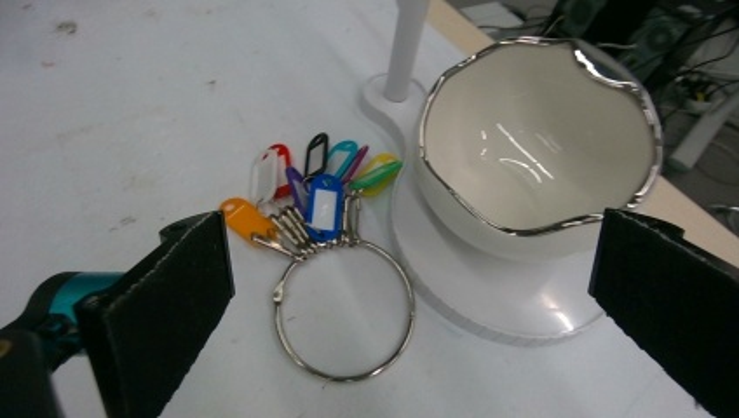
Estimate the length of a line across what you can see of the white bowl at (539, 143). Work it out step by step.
Actual span ≈ 12.4 cm
Edges: (451, 229), (616, 64)
Span in pixels = sqrt((616 - 451)^2 + (229 - 64)^2) = 233 px
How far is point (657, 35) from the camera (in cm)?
130.7
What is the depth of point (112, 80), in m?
0.316
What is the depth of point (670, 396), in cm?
22.4
